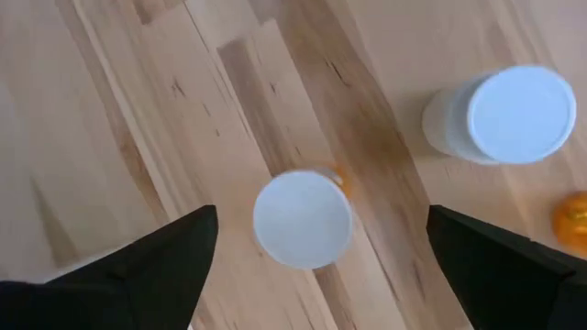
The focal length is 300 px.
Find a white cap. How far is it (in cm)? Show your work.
Location: (302, 218)
Endpoints: (253, 224), (353, 214)
Size in pixels = sqrt((353 - 253)^2 + (224 - 214)^2) = 100 px
Actual size ≈ 4.6 cm
Depth = focal length * actual size / size in pixels = 300 * 4.6 / 100 = 13.8 cm
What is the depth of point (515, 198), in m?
0.173
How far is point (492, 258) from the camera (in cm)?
7.6
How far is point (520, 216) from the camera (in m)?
0.173
